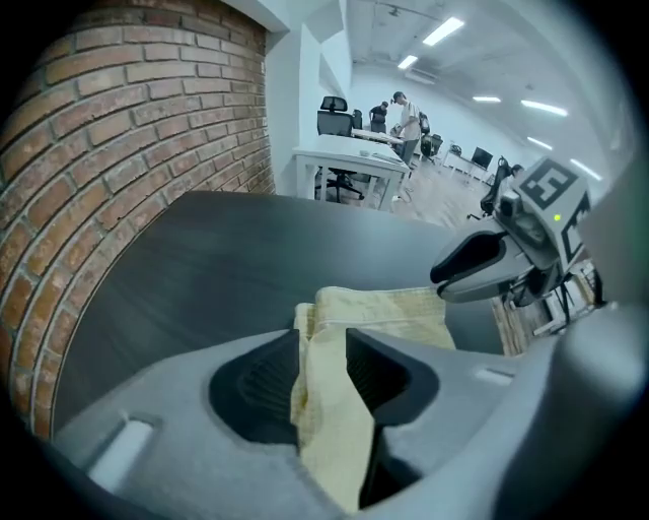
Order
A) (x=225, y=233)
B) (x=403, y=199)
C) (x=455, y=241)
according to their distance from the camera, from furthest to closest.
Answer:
(x=403, y=199)
(x=225, y=233)
(x=455, y=241)

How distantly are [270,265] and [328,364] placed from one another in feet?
0.50

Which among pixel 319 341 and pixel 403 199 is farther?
pixel 403 199

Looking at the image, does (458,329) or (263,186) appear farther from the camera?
(263,186)

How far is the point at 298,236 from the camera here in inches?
10.55

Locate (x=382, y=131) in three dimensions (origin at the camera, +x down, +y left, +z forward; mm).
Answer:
(-2619, -1248, 2583)

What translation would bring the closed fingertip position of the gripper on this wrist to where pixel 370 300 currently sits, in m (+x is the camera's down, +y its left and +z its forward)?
(0.002, -0.051, 0.073)

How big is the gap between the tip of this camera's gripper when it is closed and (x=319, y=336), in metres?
0.05

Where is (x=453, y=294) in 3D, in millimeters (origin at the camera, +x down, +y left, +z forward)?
(40, -137, 130)

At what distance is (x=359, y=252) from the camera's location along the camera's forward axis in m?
0.25

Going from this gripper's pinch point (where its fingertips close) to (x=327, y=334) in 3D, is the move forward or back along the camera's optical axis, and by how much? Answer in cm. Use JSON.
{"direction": "forward", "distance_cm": 3.8}

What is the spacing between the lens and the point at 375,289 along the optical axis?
8.16 inches

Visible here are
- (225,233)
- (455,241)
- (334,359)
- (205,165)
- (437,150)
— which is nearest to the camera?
(334,359)

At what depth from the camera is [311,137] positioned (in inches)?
34.84

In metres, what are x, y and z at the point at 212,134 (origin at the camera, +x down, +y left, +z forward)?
(-0.432, 0.396, 0.386)

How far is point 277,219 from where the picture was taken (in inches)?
11.62

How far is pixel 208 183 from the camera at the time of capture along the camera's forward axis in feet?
1.47

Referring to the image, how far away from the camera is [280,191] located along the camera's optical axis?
101.2 cm

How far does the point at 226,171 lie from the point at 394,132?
9.950ft

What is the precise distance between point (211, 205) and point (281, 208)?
187mm

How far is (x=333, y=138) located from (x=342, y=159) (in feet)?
1.81

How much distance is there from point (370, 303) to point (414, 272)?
0.11 meters

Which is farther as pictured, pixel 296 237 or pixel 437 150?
pixel 437 150

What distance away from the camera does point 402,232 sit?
0.30 metres

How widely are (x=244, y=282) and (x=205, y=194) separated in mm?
352

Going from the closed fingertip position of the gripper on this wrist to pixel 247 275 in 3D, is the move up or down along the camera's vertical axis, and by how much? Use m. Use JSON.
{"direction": "up", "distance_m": 0.024}

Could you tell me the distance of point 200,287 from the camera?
184mm
